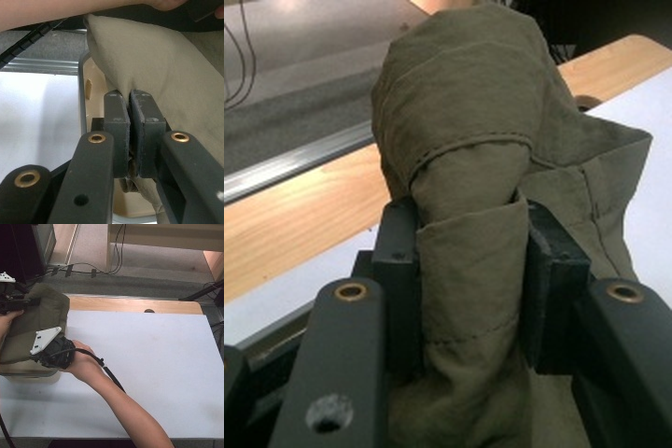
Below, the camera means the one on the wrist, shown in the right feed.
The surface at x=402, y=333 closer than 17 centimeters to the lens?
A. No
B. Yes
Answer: B.
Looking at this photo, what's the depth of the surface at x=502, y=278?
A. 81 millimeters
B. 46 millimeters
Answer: A.
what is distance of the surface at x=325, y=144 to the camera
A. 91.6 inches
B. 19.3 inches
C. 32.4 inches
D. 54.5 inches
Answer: D.
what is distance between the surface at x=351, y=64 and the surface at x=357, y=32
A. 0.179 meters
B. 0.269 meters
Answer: B.
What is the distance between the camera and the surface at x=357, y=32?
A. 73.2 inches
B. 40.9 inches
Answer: A.
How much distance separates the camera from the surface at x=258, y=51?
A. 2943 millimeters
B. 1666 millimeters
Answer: B.
